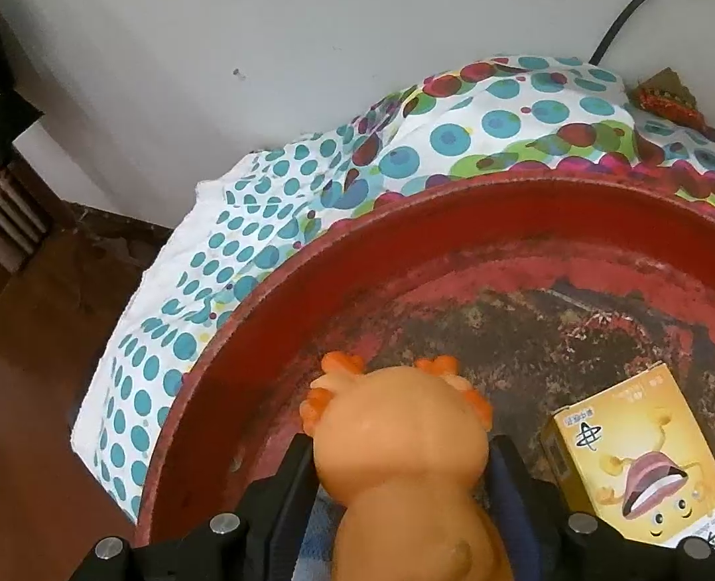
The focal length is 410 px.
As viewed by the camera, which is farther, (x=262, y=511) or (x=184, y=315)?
(x=184, y=315)

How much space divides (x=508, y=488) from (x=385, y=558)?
0.106 feet

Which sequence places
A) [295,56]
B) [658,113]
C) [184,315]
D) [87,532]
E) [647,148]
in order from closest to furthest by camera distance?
[647,148]
[658,113]
[184,315]
[295,56]
[87,532]

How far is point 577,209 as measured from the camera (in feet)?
0.580

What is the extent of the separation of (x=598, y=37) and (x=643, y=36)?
0.129ft

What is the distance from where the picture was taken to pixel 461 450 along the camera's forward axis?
9.1 centimetres

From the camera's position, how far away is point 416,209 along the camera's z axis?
186mm

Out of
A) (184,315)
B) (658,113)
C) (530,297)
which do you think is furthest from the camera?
(184,315)

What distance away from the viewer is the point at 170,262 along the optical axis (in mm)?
517

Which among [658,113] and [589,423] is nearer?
[589,423]

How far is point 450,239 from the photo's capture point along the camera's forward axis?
196 mm

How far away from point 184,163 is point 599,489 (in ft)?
3.002

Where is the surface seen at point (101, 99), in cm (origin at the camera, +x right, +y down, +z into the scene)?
(-60.4, -46.3, 74.6)

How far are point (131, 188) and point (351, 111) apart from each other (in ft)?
3.150

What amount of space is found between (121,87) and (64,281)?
131.6 cm

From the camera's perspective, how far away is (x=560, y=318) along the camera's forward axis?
0.561 feet

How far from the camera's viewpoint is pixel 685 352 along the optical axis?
0.467ft

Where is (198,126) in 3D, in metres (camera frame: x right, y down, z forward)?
(-0.292, -0.303, 0.666)

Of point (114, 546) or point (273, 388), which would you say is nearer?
point (114, 546)

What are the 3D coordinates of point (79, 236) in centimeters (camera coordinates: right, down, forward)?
(-97.7, -21.8, 119.0)

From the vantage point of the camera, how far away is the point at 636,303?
0.163 metres

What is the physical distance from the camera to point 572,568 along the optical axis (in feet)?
0.179

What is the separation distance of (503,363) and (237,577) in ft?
0.454
